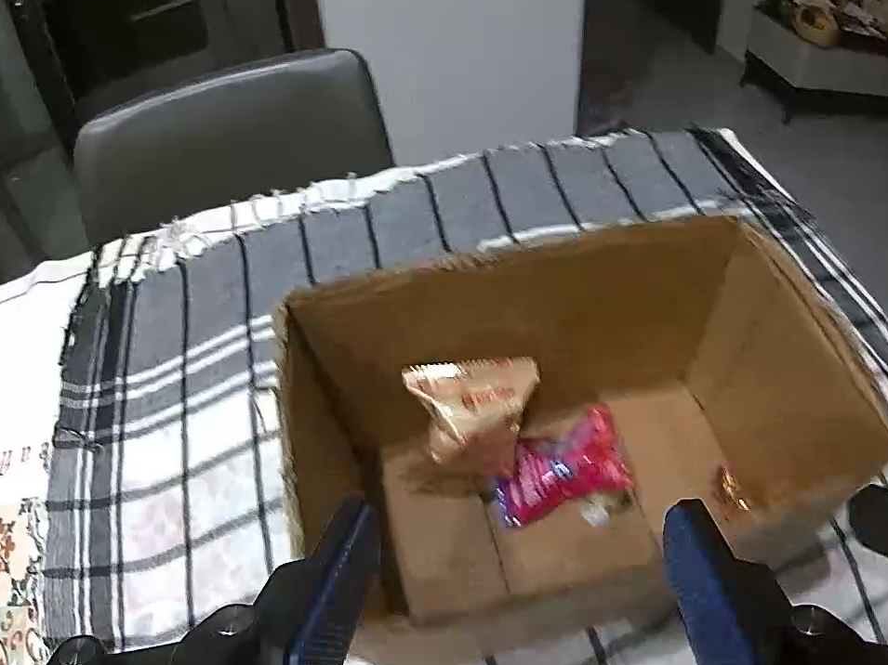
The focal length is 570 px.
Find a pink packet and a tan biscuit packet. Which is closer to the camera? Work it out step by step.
Pink packet: pixel (566, 467), depth ≈ 31.9 cm
Tan biscuit packet: pixel (478, 411), depth ≈ 28.5 cm
Compare the depths: 28.5 < 31.9
Closer: tan biscuit packet
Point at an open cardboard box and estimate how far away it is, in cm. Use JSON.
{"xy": [799, 328], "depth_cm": 24.9}
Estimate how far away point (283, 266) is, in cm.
46.1
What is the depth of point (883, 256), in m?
1.550
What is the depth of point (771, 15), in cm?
184.4
